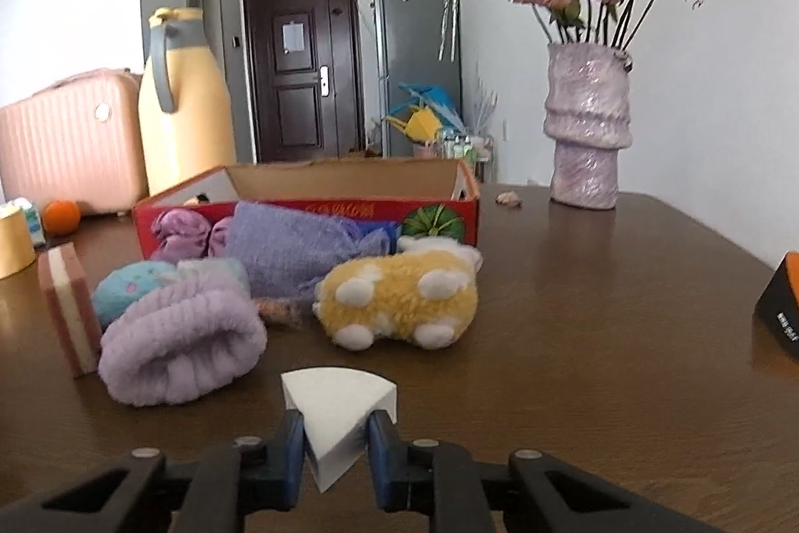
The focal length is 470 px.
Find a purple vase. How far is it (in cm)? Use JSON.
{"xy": [587, 121], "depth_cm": 53.5}
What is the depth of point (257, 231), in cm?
35.0
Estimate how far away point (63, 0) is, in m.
2.206
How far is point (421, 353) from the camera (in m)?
0.293
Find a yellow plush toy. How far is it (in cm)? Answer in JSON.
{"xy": [417, 296], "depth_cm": 27.5}
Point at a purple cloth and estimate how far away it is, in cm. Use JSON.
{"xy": [195, 334], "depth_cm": 24.5}
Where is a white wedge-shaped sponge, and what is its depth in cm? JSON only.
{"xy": [336, 400], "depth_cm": 14.3}
